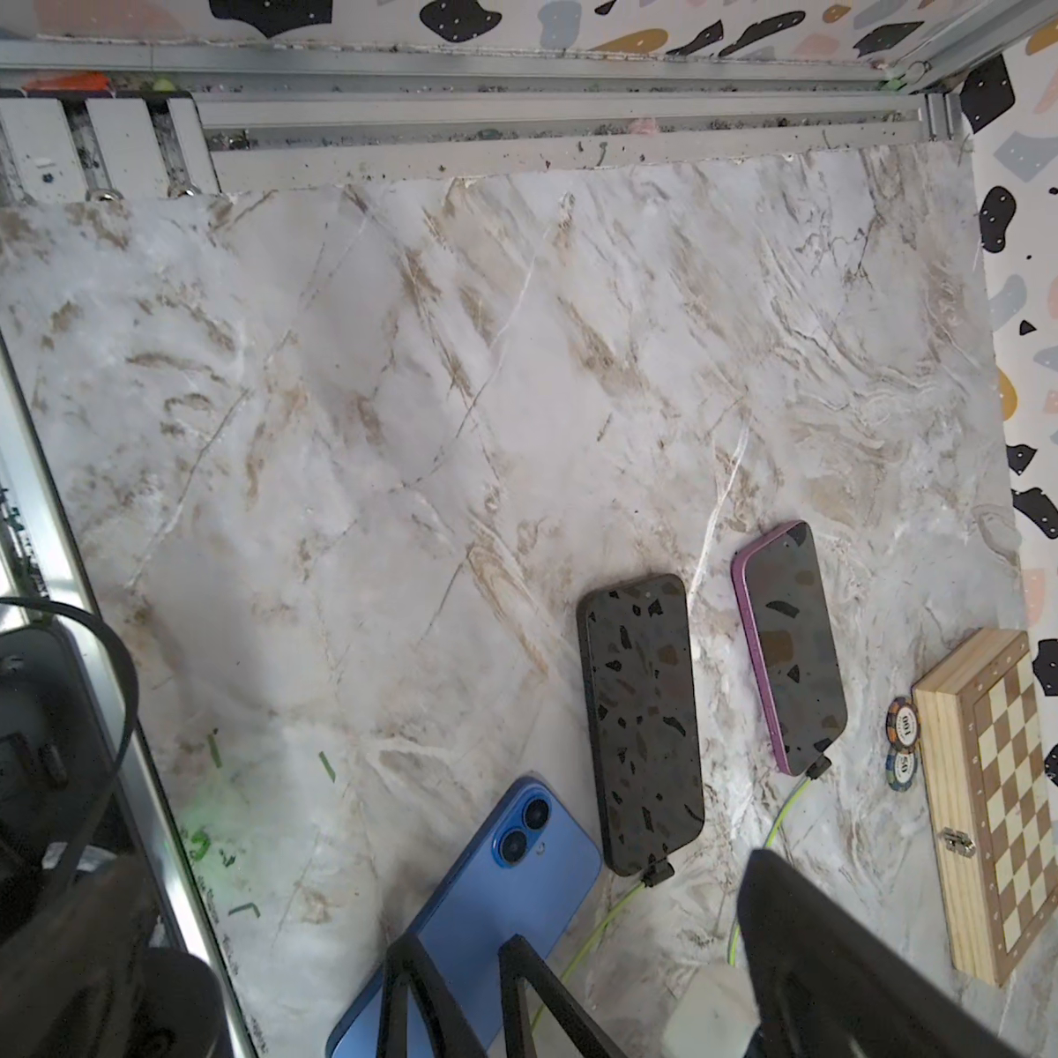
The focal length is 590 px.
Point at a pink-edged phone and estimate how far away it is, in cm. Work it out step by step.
Position in the image: (773, 570)
Opposite edges: (766, 533), (819, 757)
Size in pixels = √((819 - 766)² + (757 - 533)²) = 230 px
Actual size ≈ 14.8 cm
Depth = focal length × actual size / size in pixels = 590 × 14.8 / 230 = 38.0 cm
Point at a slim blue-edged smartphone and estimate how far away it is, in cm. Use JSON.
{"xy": [520, 879], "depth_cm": 28.1}
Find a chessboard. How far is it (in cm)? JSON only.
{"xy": [979, 721], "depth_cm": 44.2}
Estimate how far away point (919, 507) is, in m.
0.458
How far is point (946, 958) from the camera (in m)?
0.485
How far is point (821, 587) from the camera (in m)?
0.385
